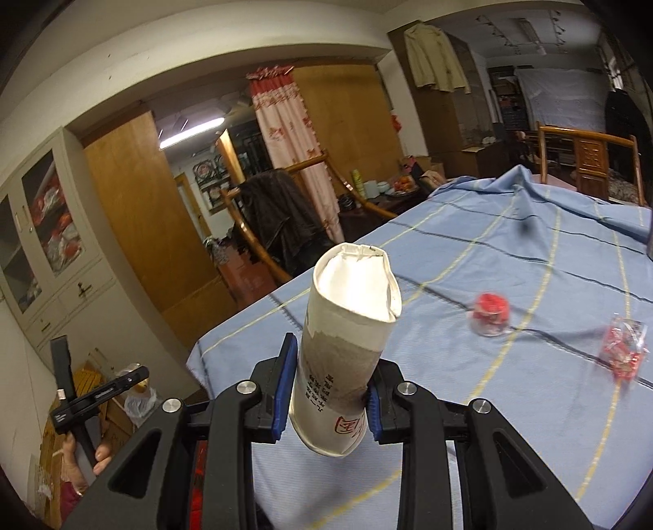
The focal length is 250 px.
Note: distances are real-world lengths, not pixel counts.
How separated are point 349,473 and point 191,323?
173.3 cm

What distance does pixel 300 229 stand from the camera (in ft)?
3.29

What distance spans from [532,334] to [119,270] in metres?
1.59

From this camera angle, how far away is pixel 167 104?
138.5cm

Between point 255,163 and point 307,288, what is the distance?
3.88 meters

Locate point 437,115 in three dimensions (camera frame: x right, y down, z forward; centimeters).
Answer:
(102.7, -153.7, 183.9)

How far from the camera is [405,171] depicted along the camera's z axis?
2.35 meters

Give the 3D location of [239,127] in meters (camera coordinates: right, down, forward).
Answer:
(-1.437, -2.419, 3.321)

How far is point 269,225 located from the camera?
952 millimetres

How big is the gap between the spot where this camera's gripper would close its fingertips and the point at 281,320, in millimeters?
268

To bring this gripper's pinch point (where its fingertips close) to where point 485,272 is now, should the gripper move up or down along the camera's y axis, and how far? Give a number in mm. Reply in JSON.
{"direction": "up", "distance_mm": 44}

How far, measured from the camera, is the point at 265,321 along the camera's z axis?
0.39 m

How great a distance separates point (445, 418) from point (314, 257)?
104.5 cm

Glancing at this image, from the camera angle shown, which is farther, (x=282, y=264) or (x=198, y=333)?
(x=198, y=333)

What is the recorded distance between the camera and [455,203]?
58.1 centimetres

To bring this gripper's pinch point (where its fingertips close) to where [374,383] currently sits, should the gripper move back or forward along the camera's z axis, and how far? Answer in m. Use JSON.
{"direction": "back", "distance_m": 0.045}

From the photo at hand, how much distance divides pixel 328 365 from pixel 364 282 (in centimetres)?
3.1

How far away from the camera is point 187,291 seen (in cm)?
152.1

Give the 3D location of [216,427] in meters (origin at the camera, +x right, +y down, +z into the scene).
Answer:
(-0.031, 0.041, 0.055)

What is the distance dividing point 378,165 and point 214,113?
6.382ft

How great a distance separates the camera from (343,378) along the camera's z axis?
0.270 ft

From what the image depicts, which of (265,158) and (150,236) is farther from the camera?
(265,158)

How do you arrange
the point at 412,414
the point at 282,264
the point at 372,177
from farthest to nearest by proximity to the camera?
the point at 372,177, the point at 282,264, the point at 412,414

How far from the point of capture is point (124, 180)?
42.88 inches

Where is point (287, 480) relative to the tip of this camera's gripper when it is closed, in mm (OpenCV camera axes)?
(-38, 144, 37)

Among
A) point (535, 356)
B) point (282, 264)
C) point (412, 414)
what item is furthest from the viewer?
point (282, 264)

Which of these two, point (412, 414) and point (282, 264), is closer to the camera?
point (412, 414)
